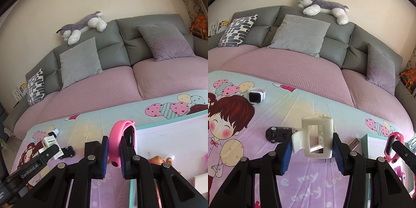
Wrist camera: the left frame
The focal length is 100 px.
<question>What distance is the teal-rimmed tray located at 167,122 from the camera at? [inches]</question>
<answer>roughly 7.7 in</answer>
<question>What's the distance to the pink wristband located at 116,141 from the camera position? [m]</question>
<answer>roughly 0.100 m</answer>
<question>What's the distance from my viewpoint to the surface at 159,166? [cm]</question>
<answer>roughly 5.9 cm</answer>
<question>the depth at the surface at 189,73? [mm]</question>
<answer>roughly 341 mm</answer>
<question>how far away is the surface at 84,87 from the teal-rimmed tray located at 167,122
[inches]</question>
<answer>roughly 22.0 in</answer>
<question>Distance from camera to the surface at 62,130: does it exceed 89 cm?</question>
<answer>no</answer>
